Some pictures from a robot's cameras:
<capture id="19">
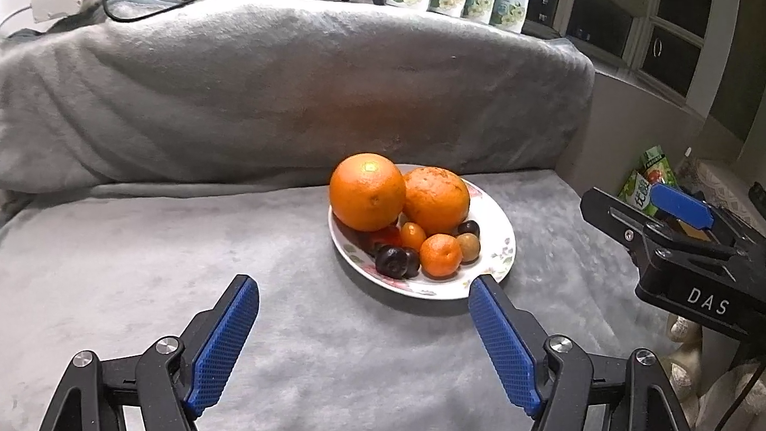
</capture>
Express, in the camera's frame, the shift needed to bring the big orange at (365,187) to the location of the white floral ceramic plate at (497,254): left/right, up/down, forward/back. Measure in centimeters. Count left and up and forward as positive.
[-12.5, -6.3, 4.0]

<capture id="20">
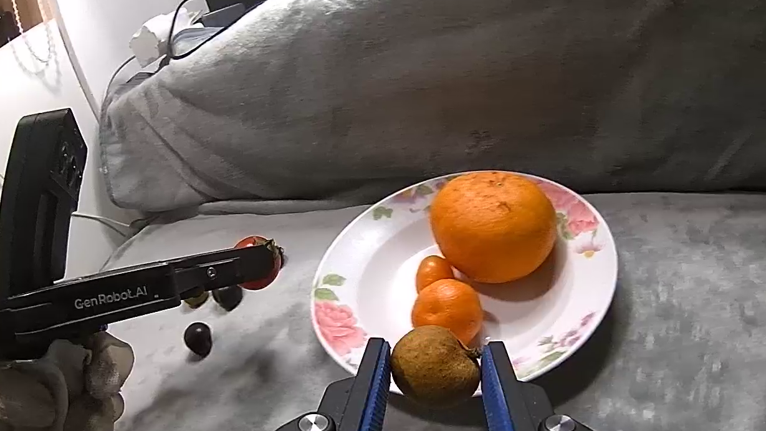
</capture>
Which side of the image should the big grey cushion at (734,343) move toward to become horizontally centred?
left

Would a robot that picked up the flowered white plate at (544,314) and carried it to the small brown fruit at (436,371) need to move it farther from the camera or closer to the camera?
closer

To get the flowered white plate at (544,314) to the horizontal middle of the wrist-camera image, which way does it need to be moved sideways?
left

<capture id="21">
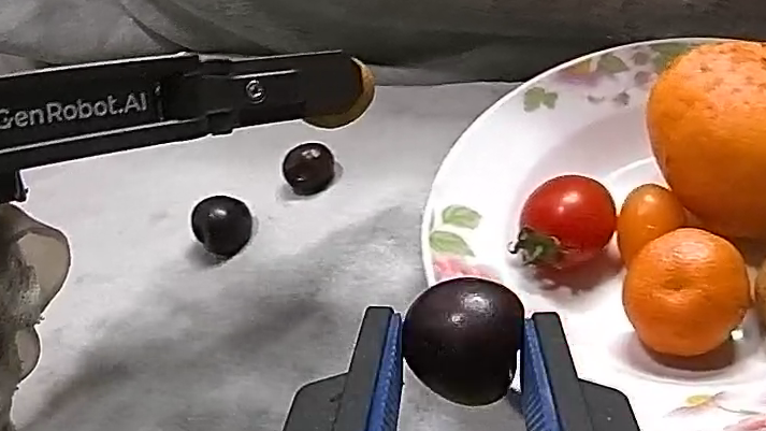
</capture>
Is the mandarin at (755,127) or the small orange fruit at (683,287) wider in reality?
mandarin

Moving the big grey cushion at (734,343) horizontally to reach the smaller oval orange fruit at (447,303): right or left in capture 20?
left

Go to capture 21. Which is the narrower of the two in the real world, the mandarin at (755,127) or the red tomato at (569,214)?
red tomato

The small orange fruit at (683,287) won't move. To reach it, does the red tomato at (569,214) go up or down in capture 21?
down

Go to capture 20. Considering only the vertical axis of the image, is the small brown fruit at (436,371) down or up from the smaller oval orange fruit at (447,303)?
down

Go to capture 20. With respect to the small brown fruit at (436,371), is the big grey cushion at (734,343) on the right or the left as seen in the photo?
right

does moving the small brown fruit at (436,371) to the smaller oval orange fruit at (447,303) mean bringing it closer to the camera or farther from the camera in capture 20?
farther

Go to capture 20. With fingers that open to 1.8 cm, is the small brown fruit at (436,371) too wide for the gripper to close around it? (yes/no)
Yes.

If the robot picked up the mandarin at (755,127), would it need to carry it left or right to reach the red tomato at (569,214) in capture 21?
left

